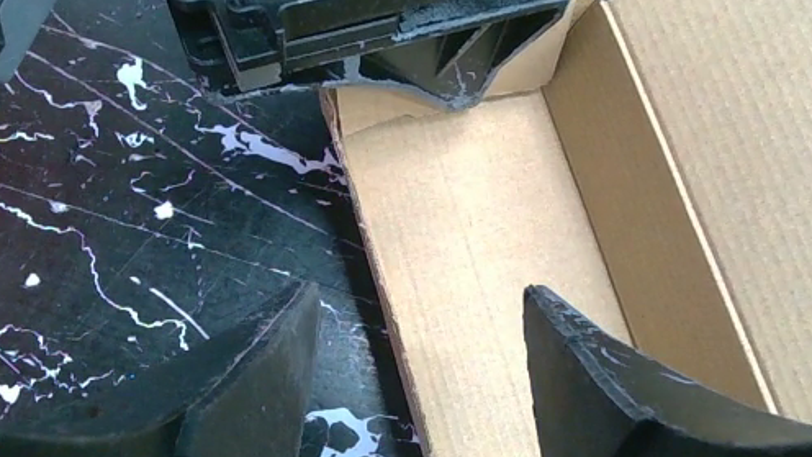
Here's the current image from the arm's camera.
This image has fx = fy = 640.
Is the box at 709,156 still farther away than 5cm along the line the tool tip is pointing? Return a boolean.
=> True
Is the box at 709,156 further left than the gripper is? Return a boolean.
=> False
